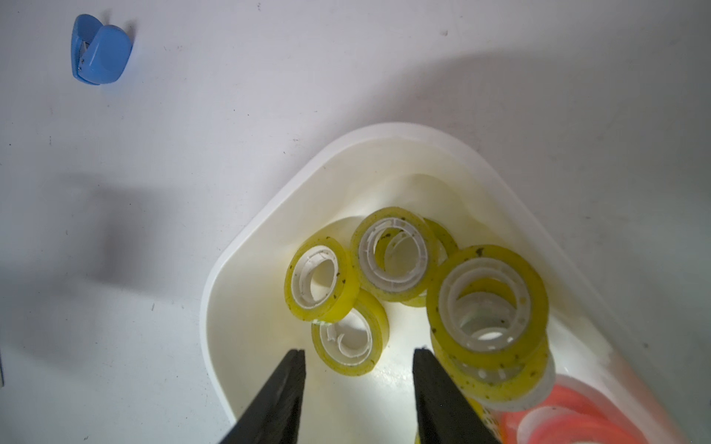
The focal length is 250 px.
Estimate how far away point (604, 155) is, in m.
0.13
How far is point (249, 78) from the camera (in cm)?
20.3
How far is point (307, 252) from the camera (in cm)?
16.5
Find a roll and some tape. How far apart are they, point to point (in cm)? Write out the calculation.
Roll: pixel (396, 289), depth ≈ 13.0 cm
Tape: pixel (319, 250), depth ≈ 16.5 cm
Offset in the image plane ≈ 4.7 cm
Depth offset = 16.5 - 13.0 = 3.5 cm
Straight-line distance = √(offset in the image plane² + depth offset²) = √(4.7² + 3.5²) = 5.9 cm
